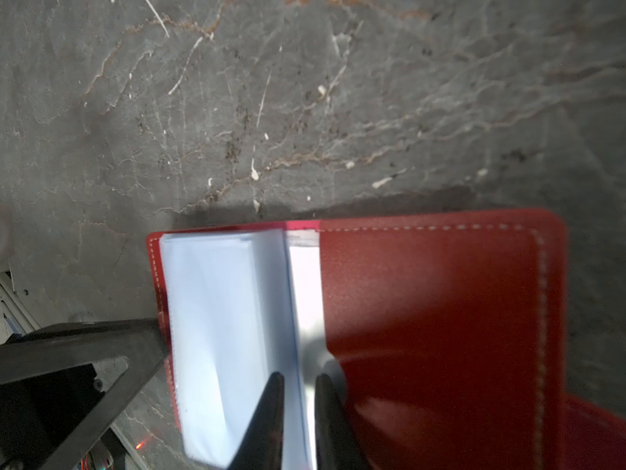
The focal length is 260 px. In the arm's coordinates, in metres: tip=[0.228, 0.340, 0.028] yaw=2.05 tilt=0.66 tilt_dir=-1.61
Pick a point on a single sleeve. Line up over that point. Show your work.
Single sleeve: pixel (306, 293)
Going straight down, the gripper lands at: (311, 371)
Error right in the picture ≈ -0.002 m
Error up in the picture ≈ 0.029 m
Picture right, in the arm's axes = (cos(yaw), sin(yaw)) = (cos(2.05), sin(2.05)) = (-0.461, 0.887)
Picture up, in the arm's axes = (-sin(yaw), cos(yaw)) = (-0.887, -0.461)
Move = error right × picture right + error up × picture up = -0.002 × (-0.461, 0.887) + 0.029 × (-0.887, -0.461) = (-0.025, -0.015) m
Target = tip + move = (0.228, 0.340) + (-0.025, -0.015) = (0.203, 0.325) m
Distance to move = √((-0.025)² + (-0.015)²) = 0.029 m
Lined up before moving (within 0.02 m)? 0.029 ≥ 0.02, so no
